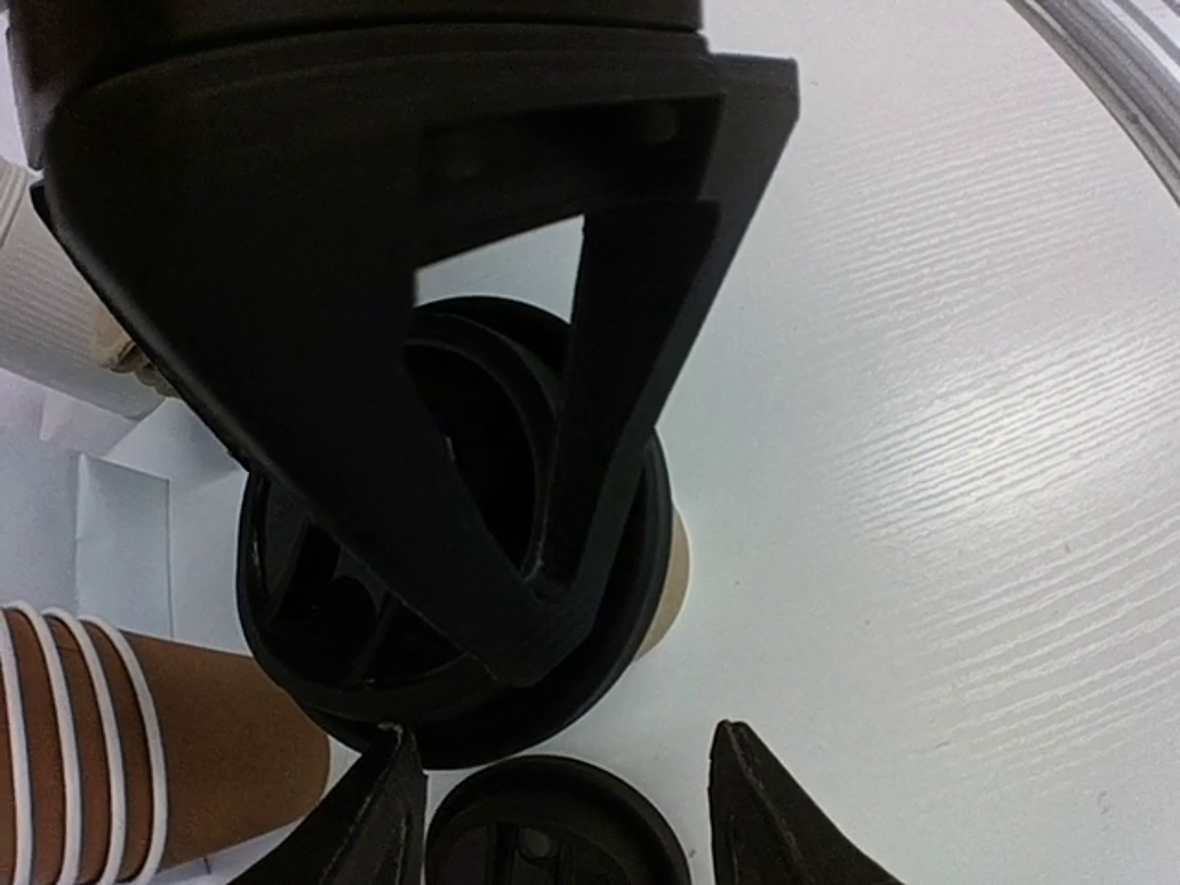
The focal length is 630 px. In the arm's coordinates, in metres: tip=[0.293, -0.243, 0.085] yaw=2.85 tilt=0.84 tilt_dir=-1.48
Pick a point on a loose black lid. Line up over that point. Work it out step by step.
Loose black lid: at (555, 839)
Going straight down, the gripper lands at: (688, 701)
Offset right in the picture ~ -0.035 m
Offset up in the picture ~ -0.041 m
Picture right, in the arm's axes = (cos(yaw), sin(yaw)) = (cos(2.85), sin(2.85)) = (-0.958, 0.287)
Picture up, in the arm's axes = (-sin(yaw), cos(yaw)) = (-0.287, -0.958)
Move = offset right * picture right + offset up * picture up = -0.035 * (-0.958, 0.287) + (-0.041) * (-0.287, -0.958) = (0.045, 0.029) m
Target = tip + move = (0.293, -0.243) + (0.045, 0.029) = (0.338, -0.214) m
Length of the move = sqrt(0.045**2 + 0.029**2) = 0.054 m
Lined up before the move (within 0.02 m)? 0.054 >= 0.02, so no
